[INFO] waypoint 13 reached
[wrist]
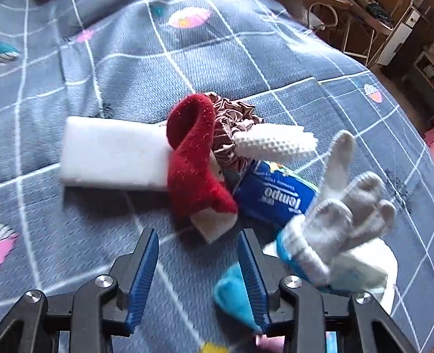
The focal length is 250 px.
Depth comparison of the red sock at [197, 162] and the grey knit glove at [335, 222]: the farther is the red sock.
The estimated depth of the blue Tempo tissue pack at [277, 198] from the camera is twenty centimetres.
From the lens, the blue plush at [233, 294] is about sixteen centimetres away.
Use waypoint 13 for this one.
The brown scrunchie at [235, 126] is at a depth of twenty centimetres.
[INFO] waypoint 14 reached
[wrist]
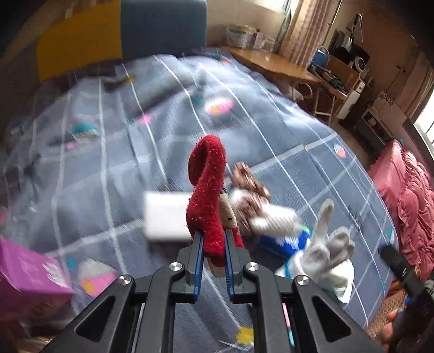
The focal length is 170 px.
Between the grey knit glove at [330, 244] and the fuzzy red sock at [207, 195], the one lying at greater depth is the grey knit glove.
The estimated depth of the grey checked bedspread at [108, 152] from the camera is twenty-seven centimetres.
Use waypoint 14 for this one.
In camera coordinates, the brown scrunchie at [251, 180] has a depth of twenty-four centimetres.
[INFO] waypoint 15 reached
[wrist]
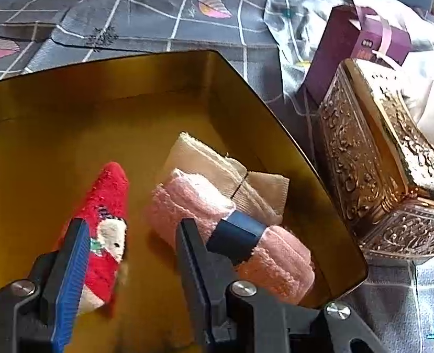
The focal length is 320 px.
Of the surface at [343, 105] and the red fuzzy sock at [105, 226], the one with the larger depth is the surface at [343, 105].
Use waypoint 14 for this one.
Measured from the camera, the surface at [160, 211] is nineteen centimetres away.
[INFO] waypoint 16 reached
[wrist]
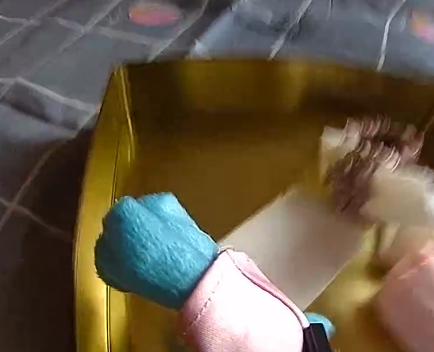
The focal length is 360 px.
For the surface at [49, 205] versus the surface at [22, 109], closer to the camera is the surface at [49, 205].
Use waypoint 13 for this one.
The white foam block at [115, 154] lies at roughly eighteen centimetres from the camera.
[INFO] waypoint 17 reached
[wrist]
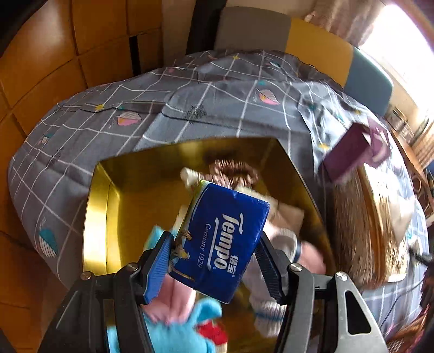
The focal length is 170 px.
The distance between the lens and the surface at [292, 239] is fourteen centimetres.
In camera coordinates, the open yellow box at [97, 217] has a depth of eighteen centimetres.
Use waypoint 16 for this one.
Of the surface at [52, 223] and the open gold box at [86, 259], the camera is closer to the open gold box at [86, 259].
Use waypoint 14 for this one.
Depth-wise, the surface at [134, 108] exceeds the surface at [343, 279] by sixteen centimetres.
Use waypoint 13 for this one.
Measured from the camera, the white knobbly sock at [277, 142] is eighteen centimetres away.
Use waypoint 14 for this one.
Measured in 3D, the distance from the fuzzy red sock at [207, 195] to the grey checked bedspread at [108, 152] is twenty-seven centimetres.
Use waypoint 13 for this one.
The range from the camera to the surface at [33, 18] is twenty-nine centimetres.
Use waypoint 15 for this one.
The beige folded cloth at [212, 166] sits twenty-six centimetres from the camera.
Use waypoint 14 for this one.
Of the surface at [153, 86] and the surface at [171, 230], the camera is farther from the surface at [153, 86].
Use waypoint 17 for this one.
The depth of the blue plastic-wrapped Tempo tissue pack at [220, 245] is ten centimetres.
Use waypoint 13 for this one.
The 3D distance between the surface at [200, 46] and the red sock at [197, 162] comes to twenty-one centimetres.
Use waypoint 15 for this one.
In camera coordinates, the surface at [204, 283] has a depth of eight centimetres.
